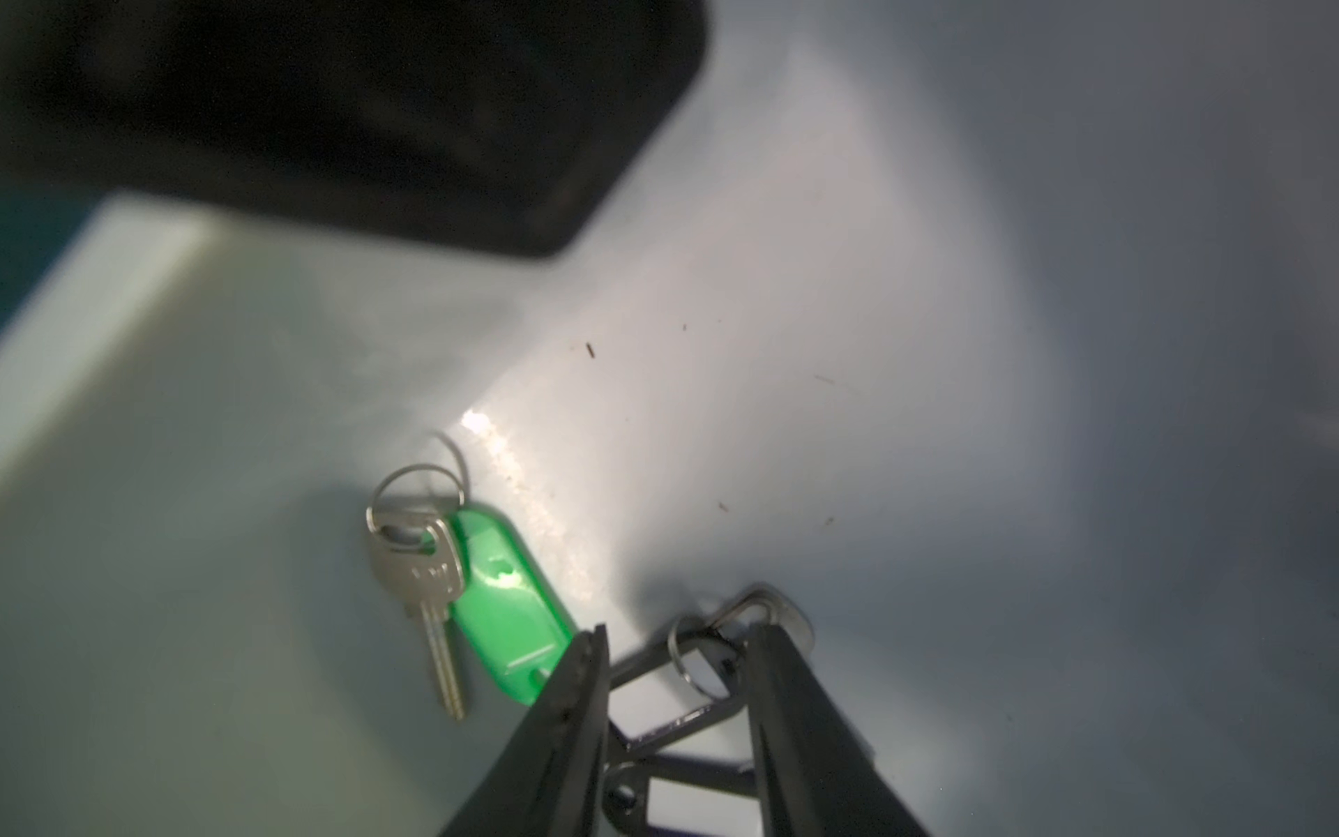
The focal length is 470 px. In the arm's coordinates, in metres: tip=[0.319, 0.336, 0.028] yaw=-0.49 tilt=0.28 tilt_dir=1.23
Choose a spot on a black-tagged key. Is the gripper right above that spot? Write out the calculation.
Black-tagged key: at (681, 723)
Where the gripper would land: (689, 641)
Gap right in the image ≈ -0.002 m
Gap up in the image ≈ -0.020 m
Image right, in the arm's axes = (cos(yaw), sin(yaw)) = (cos(-0.49), sin(-0.49)) = (0.882, -0.471)
Image up, in the arm's axes = (-sin(yaw), cos(yaw)) = (0.471, 0.882)
Move = gap right × image right + gap up × image up = -0.002 × (0.882, -0.471) + (-0.020) × (0.471, 0.882) = (-0.011, -0.017) m
New position = tip + move = (0.319, 0.336) + (-0.011, -0.017) = (0.308, 0.319) m
Distance to move = √((-0.011)² + (-0.017)²) = 0.02025 m
Lined up (within 0.02 m)? 0.02025 ≥ 0.02, so no
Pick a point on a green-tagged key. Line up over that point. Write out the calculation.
Green-tagged key: at (507, 608)
Where the gripper would land: (689, 641)
Gap right in the image ≈ -0.040 m
Gap up in the image ≈ 0.008 m
Image right, in the arm's axes = (cos(yaw), sin(yaw)) = (cos(-0.49), sin(-0.49)) = (0.882, -0.471)
Image up, in the arm's axes = (-sin(yaw), cos(yaw)) = (0.471, 0.882)
Move = gap right × image right + gap up × image up = -0.040 × (0.882, -0.471) + 0.008 × (0.471, 0.882) = (-0.032, 0.026) m
New position = tip + move = (0.319, 0.336) + (-0.032, 0.026) = (0.287, 0.362) m
Distance to move = √((-0.032)² + 0.026²) = 0.041 m
Already lined up (within 0.02 m)? 0.041 ≥ 0.02, so no
